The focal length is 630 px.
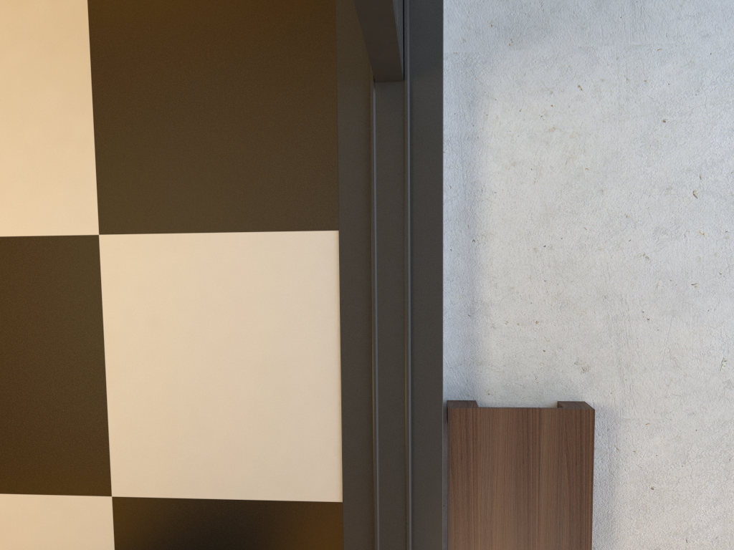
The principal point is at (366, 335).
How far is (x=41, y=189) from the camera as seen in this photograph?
61.3 inches

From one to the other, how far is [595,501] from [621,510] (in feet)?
0.23

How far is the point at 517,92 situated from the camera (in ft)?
5.11

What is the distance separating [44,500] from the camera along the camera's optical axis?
1635 mm

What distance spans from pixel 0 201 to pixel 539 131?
135cm

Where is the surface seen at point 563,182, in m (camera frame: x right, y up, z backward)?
(0.49, 0.38, -1.57)

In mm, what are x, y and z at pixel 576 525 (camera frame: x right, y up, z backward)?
(511, -465, -1541)

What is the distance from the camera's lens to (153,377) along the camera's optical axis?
158 cm

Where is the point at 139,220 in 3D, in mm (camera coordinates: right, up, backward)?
(-554, 279, -1542)

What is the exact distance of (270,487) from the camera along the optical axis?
5.16 feet

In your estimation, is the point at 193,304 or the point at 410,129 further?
the point at 193,304

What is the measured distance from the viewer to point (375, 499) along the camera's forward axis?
5.02 feet

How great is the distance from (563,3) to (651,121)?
0.35 meters

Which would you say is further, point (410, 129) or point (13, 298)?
point (13, 298)

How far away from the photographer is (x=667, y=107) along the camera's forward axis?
153cm

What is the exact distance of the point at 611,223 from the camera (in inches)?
61.6

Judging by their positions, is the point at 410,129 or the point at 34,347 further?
the point at 34,347

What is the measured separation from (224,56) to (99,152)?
1.25ft

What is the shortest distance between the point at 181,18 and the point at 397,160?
61 cm

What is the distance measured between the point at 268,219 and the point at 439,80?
506 millimetres

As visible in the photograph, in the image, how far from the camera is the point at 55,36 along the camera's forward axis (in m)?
1.52
